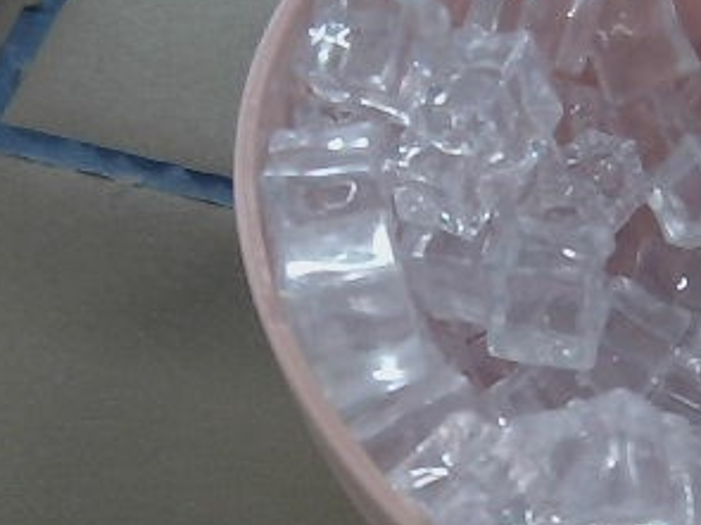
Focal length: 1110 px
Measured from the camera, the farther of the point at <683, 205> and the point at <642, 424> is the point at <683, 205>.
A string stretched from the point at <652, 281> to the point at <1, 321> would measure 0.160 meters.
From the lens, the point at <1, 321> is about 0.286 meters away.
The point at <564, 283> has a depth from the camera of 0.225 meters.
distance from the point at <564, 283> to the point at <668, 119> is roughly 0.070 meters
